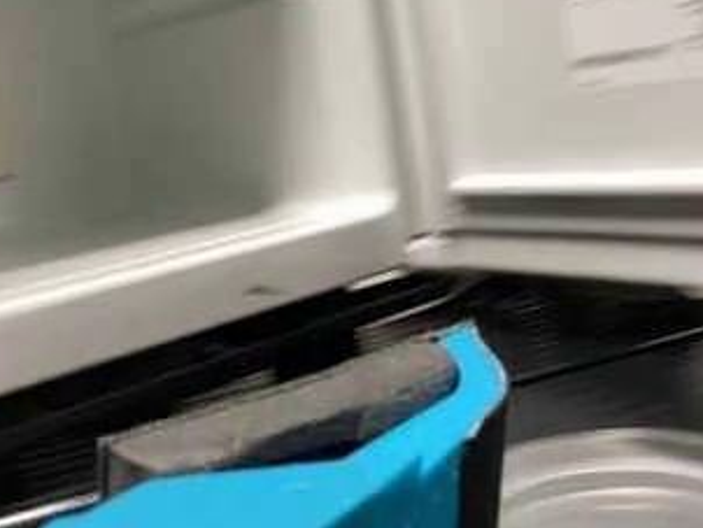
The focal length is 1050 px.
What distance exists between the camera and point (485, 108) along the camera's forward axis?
1.700ft

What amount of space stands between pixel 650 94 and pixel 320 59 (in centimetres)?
22.6

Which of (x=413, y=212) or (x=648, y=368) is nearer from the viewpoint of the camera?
(x=648, y=368)

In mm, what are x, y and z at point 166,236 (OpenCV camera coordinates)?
(-107, -16, 600)

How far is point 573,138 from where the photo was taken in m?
0.472

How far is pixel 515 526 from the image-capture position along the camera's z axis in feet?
0.984

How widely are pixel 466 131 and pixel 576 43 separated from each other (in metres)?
0.092

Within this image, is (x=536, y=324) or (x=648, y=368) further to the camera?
(x=536, y=324)

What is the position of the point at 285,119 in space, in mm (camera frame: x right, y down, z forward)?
(-41, -88, 635)

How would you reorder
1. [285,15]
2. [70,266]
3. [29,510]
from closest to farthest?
1. [29,510]
2. [70,266]
3. [285,15]

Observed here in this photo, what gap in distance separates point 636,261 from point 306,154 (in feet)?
0.780

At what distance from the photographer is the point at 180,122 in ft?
2.338

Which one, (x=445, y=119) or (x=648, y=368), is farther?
(x=445, y=119)

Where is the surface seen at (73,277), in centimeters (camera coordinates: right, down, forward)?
(-12.5, 0.6, 46.9)

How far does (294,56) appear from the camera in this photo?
614 mm

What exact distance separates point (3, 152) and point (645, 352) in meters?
0.455

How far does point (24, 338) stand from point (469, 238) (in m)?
0.237

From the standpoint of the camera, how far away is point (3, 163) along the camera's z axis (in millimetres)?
717

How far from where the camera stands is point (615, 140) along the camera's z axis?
0.450 meters

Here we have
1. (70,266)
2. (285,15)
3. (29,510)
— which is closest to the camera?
(29,510)

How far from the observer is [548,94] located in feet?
1.568

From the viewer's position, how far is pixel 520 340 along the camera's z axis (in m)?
0.555

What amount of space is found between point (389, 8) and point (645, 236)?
0.644 ft
